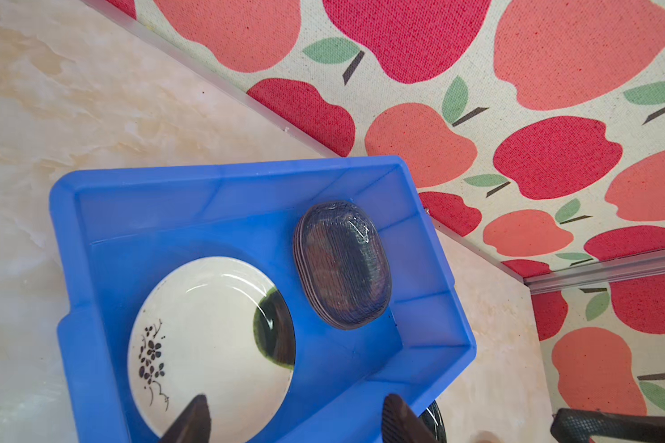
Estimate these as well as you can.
Up or down in the image: which way must the white plate at (213, 310) move to reach the blue plastic bin at (135, 221)? Answer in JSON.
Answer:
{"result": "up"}
How should the gripper move laterally to back off from the blue plastic bin at (135, 221): to the right or to the left? Answer in JSON.
Answer:
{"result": "right"}
Which way — left or right — should the gripper slide to line up with the white plate at (213, 310)? Answer in JSON.
Answer:
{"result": "left"}
